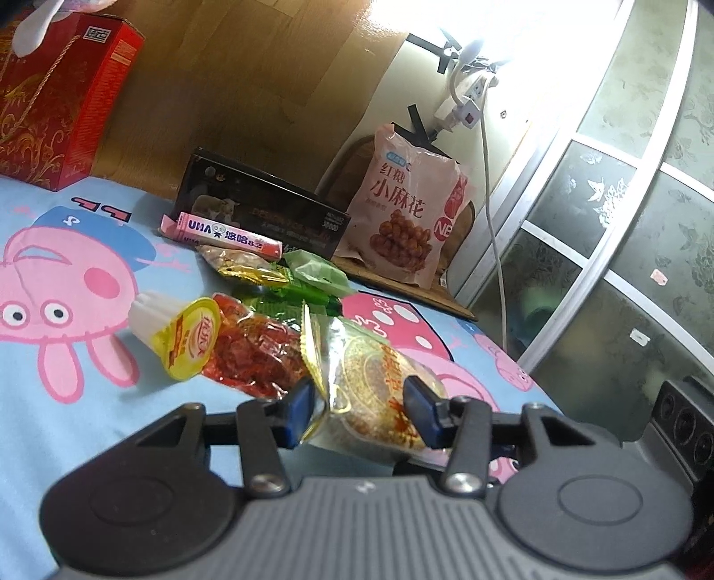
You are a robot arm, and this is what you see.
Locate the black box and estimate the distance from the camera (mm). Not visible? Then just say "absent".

column 264, row 215, 335 mm

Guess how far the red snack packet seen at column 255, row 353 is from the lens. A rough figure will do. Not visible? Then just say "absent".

195 mm

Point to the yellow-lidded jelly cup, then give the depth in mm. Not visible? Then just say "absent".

column 179, row 344, 145 mm

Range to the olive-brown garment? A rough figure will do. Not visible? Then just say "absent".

absent

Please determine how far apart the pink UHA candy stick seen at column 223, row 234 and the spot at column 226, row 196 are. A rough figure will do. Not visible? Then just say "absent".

41 mm

